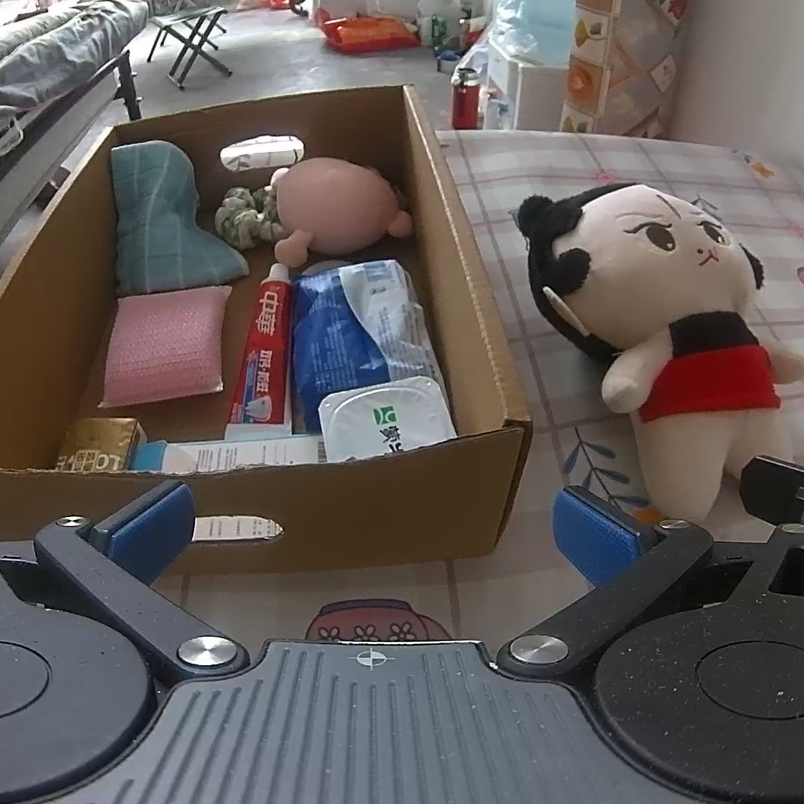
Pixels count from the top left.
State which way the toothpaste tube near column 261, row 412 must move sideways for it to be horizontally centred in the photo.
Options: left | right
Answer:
right
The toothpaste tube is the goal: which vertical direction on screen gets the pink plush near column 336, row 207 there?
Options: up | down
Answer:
down
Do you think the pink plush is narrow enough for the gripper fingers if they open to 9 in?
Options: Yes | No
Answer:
Yes
